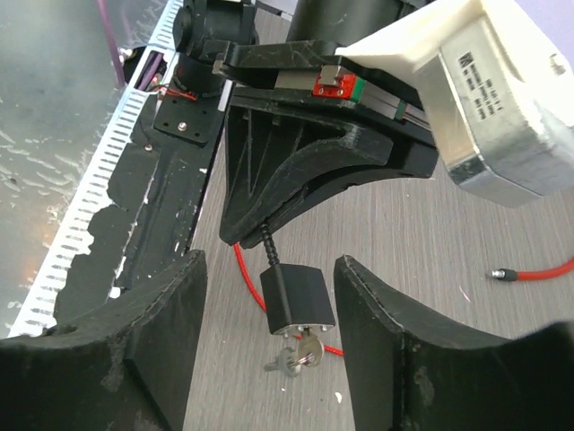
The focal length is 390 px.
- In terms of depth, which comes first from the camera: point (313,258) or point (73,249)?
- point (73,249)
- Give me the range from the camera to point (334,182). (in inches) Round it. Say it as you would aloud.
- seven inches
- What's the spatial distance between point (548,400) and point (73,249) in inches? Round it. Say it as you would aloud.
- seventeen inches
- Pick the nearer of point (548,400) and point (258,171).
- point (548,400)
